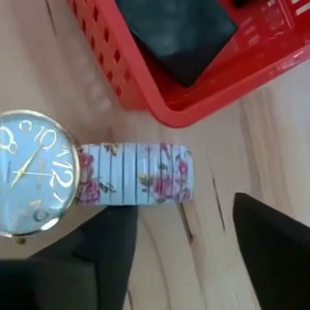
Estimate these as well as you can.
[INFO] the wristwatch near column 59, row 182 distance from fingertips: 48 millimeters
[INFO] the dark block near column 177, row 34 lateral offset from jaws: left 3 millimeters
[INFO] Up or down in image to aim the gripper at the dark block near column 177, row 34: up
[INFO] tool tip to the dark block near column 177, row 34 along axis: 28 millimeters
